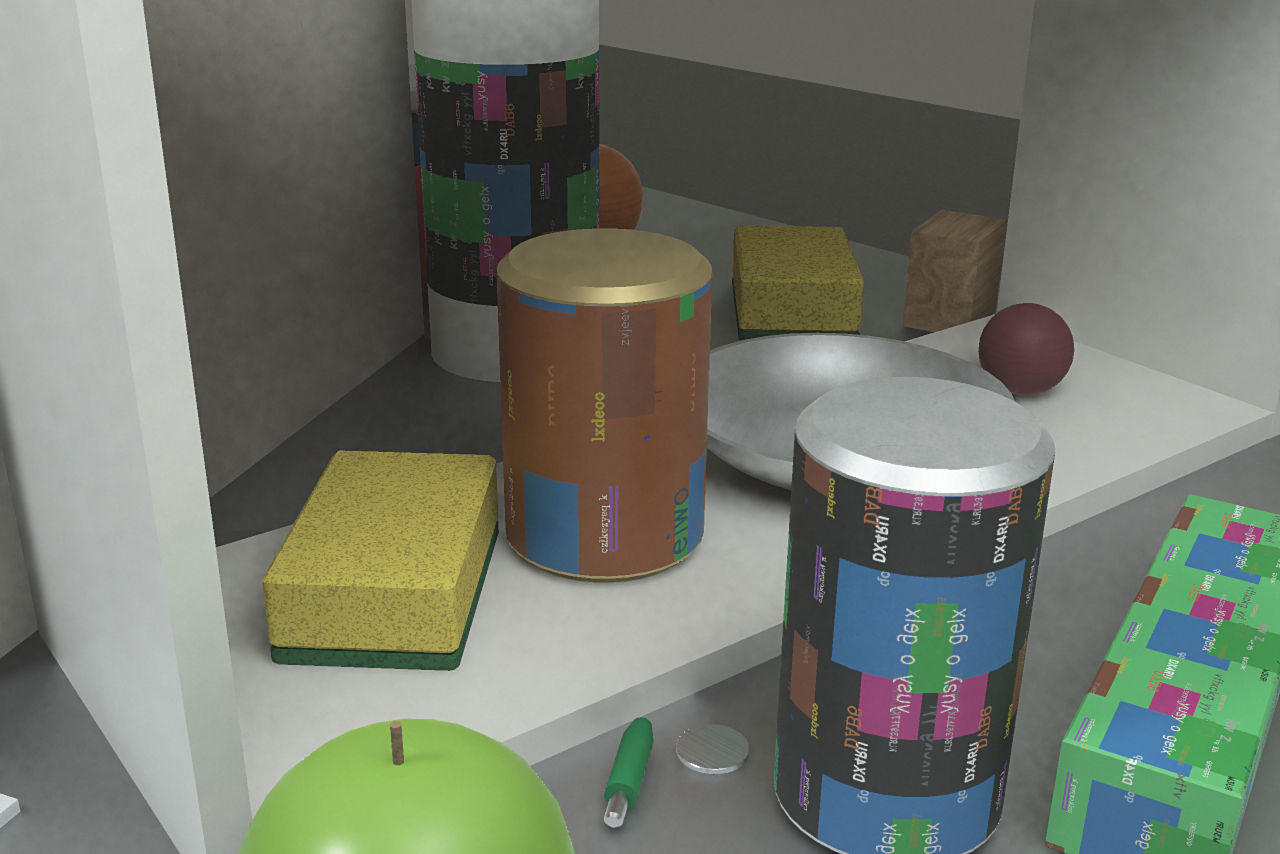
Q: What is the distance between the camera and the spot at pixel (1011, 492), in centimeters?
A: 33.7 cm
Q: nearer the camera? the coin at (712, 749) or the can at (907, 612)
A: The can
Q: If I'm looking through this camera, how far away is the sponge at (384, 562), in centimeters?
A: 44.3 cm
